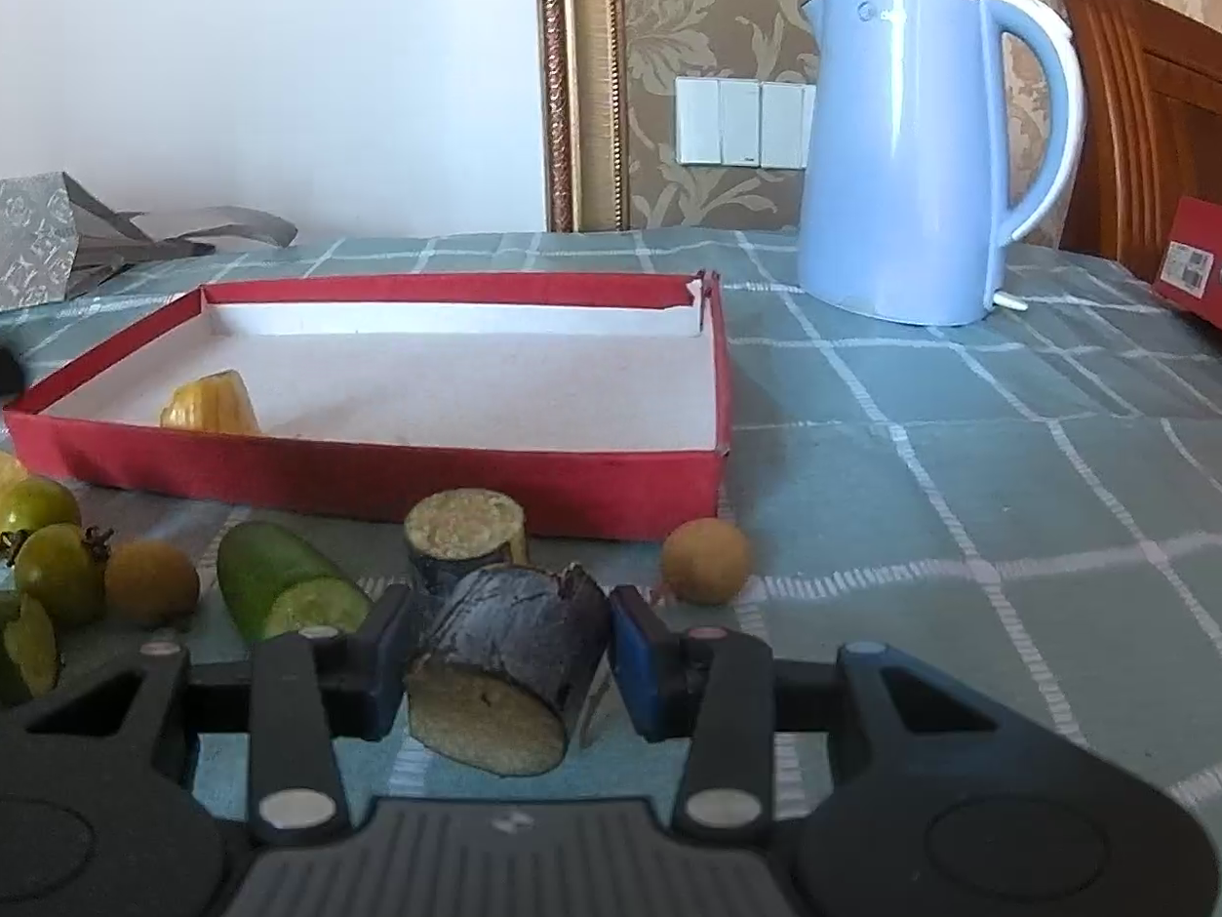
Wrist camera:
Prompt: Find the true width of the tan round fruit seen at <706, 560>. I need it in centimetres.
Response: 2.8 centimetres

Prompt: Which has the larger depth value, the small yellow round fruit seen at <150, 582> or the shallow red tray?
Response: The shallow red tray

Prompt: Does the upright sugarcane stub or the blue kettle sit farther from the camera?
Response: The blue kettle

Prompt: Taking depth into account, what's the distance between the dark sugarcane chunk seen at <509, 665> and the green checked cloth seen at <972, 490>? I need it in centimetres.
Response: 23.2 centimetres

